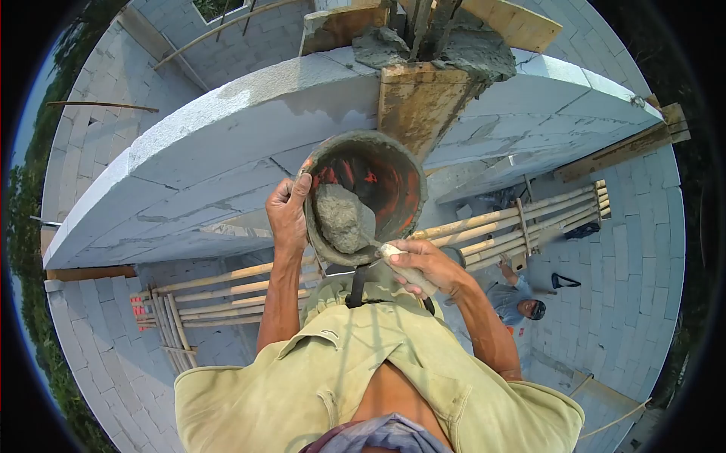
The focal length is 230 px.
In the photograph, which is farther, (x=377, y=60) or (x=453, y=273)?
(x=453, y=273)

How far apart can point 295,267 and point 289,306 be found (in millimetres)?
74

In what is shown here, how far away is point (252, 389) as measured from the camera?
19.1cm

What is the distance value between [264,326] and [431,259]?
30.7cm

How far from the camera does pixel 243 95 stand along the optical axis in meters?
0.280

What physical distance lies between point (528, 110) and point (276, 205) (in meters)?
0.680

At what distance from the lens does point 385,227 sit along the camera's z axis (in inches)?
19.39

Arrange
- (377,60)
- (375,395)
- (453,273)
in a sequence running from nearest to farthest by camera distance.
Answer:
(375,395) < (377,60) < (453,273)

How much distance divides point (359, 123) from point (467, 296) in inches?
14.92

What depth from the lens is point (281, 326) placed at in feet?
1.188

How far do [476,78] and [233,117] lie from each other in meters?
0.385

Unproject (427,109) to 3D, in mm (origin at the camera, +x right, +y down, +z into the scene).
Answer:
(117, -214, 381)

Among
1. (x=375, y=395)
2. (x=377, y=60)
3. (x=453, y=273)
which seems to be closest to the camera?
(x=375, y=395)

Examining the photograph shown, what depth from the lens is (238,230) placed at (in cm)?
152.8

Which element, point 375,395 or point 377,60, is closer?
point 375,395

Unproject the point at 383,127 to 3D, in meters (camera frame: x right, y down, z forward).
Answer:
(0.038, -0.193, 0.432)

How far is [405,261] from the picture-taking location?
358mm

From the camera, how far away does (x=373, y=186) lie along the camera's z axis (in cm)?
54.7

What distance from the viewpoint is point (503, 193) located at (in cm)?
293.9

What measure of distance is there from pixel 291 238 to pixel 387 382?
245 millimetres

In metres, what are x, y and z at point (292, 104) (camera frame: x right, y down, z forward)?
(-0.110, -0.186, 0.312)

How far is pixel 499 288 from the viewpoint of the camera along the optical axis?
6.382 feet
